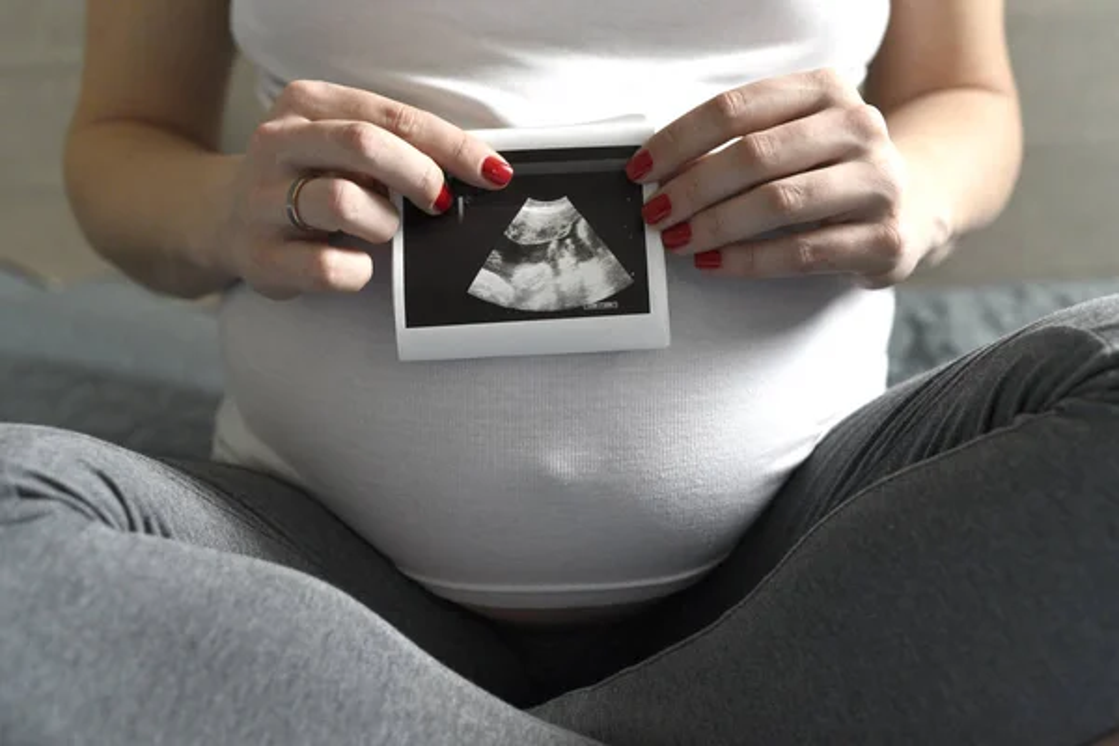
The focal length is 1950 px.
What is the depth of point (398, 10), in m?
0.824
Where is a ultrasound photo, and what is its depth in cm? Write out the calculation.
Location: (532, 245)
Opposite edges: (403, 280), (640, 215)
Apparent size = √((640 − 403)² + (280 − 215)²) = 246 px
Real size ≈ 9.8 cm
Distance = focal length × real size / apparent size = 1950 × 9.8 / 246 = 77.7 cm
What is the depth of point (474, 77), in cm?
83.0
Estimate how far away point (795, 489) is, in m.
0.824
